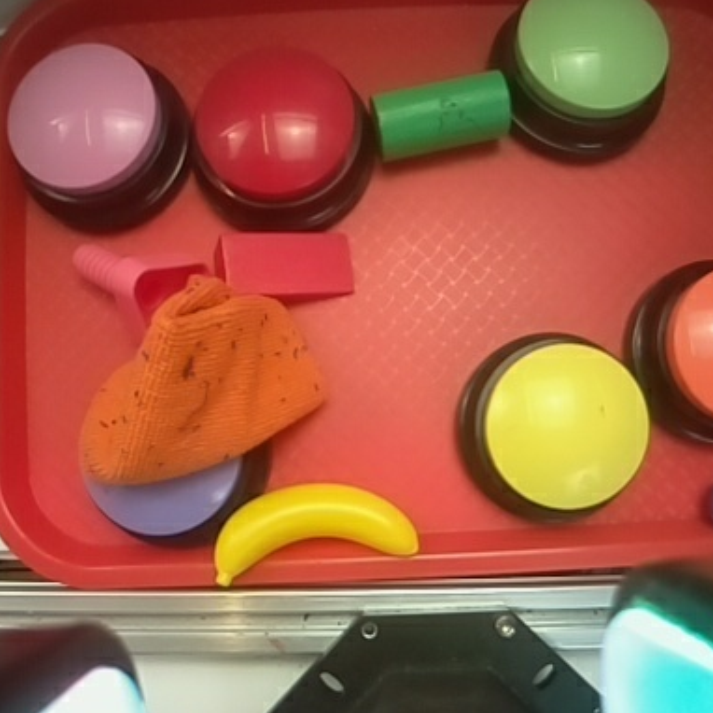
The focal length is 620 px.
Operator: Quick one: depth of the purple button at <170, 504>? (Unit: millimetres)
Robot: 262 mm
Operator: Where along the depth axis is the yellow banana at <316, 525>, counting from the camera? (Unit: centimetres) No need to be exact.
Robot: 27 cm
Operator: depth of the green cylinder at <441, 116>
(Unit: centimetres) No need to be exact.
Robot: 28 cm
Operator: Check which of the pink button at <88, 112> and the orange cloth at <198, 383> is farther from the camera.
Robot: the pink button
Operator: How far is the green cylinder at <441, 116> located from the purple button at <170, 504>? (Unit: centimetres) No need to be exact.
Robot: 21 cm
